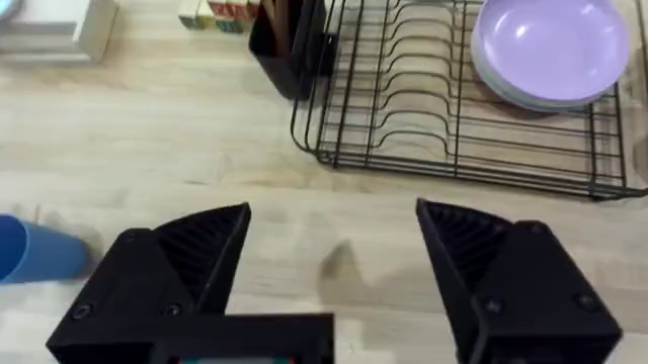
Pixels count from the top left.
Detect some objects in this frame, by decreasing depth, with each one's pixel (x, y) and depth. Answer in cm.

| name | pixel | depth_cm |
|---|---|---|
| black wire dish rack | [400, 90] | 51.2 |
| purple bowl | [547, 50] | 47.0 |
| black utensil holder | [294, 75] | 42.5 |
| blue plastic cup | [28, 252] | 37.9 |

